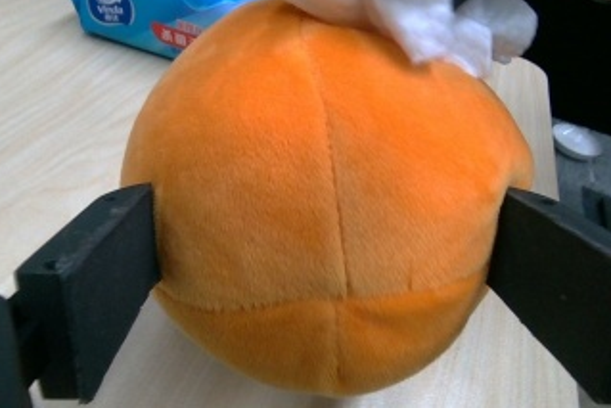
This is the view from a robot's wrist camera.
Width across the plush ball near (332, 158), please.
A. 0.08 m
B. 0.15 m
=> A
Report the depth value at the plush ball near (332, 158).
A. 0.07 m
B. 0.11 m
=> A
